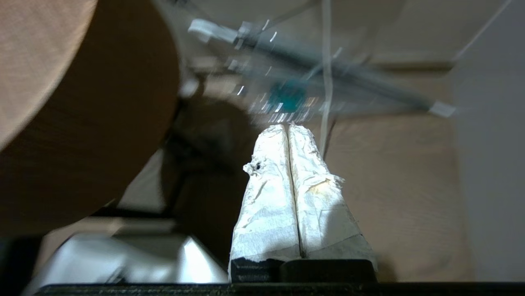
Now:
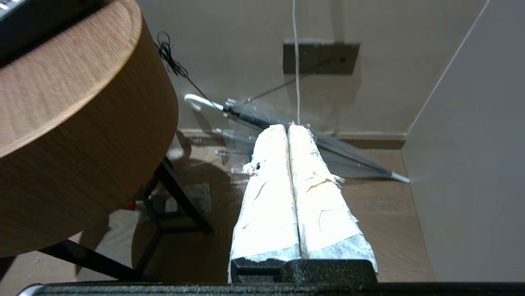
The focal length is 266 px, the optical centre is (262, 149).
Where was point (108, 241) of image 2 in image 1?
[136, 181]
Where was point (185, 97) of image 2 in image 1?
[189, 28]
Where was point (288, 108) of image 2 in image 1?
[316, 32]
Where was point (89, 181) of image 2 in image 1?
[89, 170]
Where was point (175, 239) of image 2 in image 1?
[199, 180]
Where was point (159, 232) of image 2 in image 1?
[183, 174]
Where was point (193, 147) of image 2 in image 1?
[208, 79]
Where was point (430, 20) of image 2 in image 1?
out of view
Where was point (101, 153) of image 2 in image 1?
[92, 139]
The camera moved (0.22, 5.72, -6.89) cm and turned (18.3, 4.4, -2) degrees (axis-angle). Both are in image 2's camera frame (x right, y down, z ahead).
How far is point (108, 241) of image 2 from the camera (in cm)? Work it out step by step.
Same point in image 1: (136, 181)
Lens distortion: small
Corrected for the turn = (136, 181) rotated by (-18.3, -4.4, 2) degrees = (93, 272)
Shift in y = 272 − 241 = 31 px
Pixels from centre = 272 − 149 = 123 px
Depth = (focal length × move down − pixels from centre × move ahead) ÷ shift = (266 × 5.72 − 123 × (-6.89)) ÷ 31 = (1521.52 − (-847.47)) ÷ 31 = 2368.99 ÷ 31 = 76.4 cm
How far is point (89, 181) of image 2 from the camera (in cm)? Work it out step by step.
Same point in image 1: (89, 170)
Lens distortion: small
Corrected for the turn = (89, 170) rotated by (-18.3, -4.4, 2) degrees = (40, 257)
Shift in y = 257 − 181 = 76 px
Pixels from centre = 257 − 149 = 108 px
Depth = (focal length × move down − pixels from centre × move ahead) ÷ shift = (266 × 5.72 − 108 × (-6.89)) ÷ 76 = (1521.52 − (-744.12)) ÷ 76 = 2265.64 ÷ 76 = 29.8 cm
